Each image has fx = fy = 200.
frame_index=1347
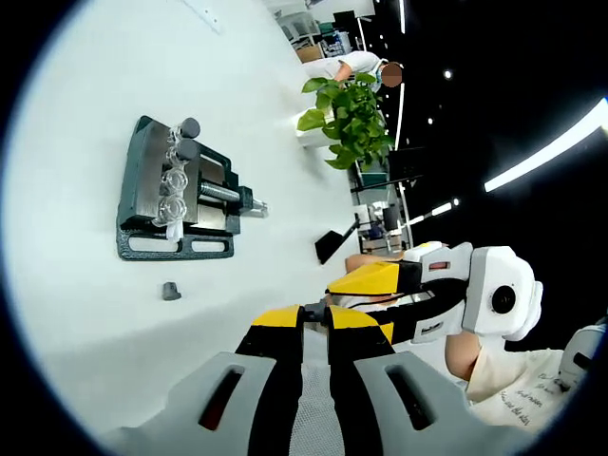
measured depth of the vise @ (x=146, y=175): 10.6 centimeters
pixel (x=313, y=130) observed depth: 57.1 centimeters
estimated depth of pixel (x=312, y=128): 55.6 centimeters
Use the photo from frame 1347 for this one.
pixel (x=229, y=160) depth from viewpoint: 26.2 centimeters
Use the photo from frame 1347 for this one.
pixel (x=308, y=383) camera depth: 23.8 centimeters
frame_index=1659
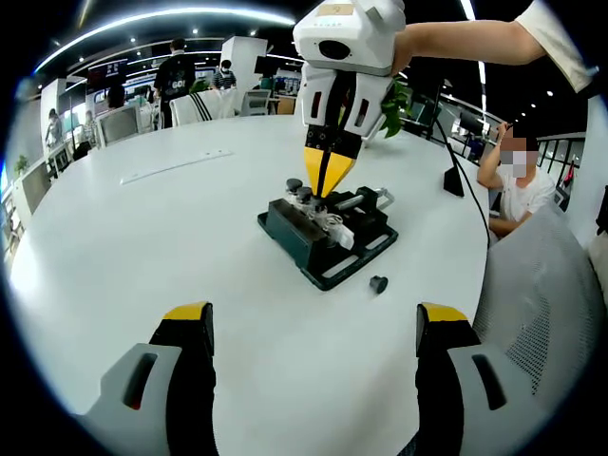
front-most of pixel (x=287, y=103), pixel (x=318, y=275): pixel (x=318, y=275)
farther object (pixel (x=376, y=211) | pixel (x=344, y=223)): pixel (x=376, y=211)
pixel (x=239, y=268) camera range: 19.5 centimeters
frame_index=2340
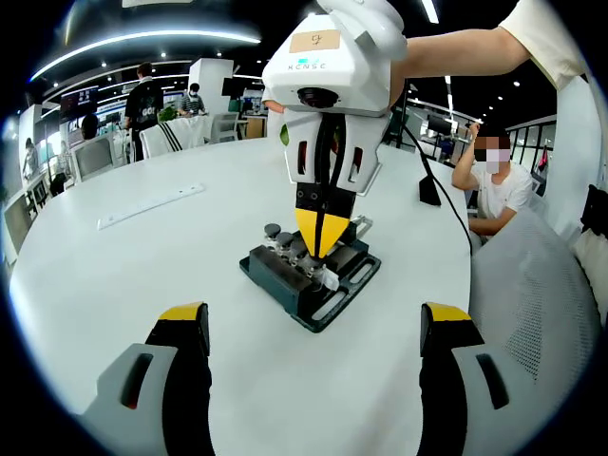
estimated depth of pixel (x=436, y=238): 36.1 centimeters
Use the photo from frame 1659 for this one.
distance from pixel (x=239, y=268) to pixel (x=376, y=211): 19.9 centimeters
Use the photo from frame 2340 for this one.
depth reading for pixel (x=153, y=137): 70.1 centimeters
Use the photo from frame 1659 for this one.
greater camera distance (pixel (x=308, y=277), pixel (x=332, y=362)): pixel (x=308, y=277)
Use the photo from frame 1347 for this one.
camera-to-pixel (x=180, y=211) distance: 13.1 centimeters
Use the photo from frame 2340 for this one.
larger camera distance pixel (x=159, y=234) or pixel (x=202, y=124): pixel (x=202, y=124)
